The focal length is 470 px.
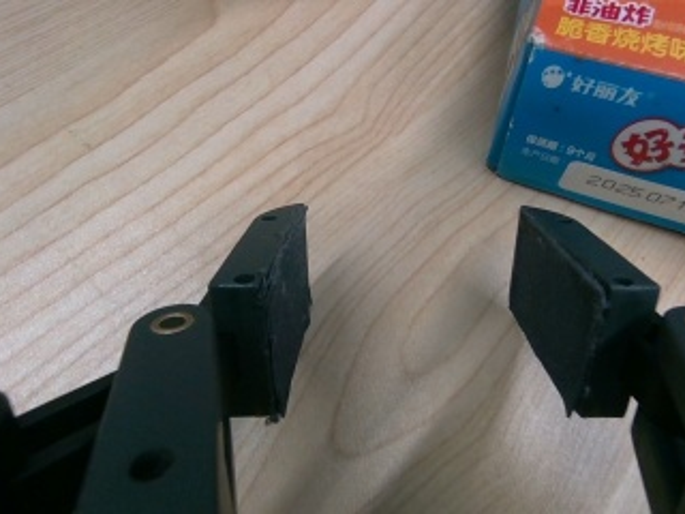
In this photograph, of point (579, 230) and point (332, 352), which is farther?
point (332, 352)

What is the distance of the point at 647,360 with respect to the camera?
0.207 feet

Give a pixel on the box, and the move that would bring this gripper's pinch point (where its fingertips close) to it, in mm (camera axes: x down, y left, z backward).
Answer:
(673, 118), offset (-31, -50, 20)

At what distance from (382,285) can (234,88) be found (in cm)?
7.6

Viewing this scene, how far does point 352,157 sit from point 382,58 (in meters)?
0.041

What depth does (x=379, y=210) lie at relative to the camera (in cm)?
12.2

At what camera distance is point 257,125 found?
0.135 m

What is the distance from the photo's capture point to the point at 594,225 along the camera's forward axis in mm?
119

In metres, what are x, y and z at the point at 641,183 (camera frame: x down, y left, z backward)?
(-0.018, -0.072, -0.106)

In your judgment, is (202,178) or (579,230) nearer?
(579,230)

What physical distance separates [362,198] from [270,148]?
30mm

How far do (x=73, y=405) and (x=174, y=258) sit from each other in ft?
0.181

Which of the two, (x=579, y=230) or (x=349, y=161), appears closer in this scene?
(x=579, y=230)

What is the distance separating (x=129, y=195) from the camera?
0.407ft

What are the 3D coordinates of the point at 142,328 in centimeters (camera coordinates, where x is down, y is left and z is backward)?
(1.0, 2.8, -6.7)

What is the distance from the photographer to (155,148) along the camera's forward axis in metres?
0.131

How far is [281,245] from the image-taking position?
3.19 inches

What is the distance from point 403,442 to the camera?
0.096 metres
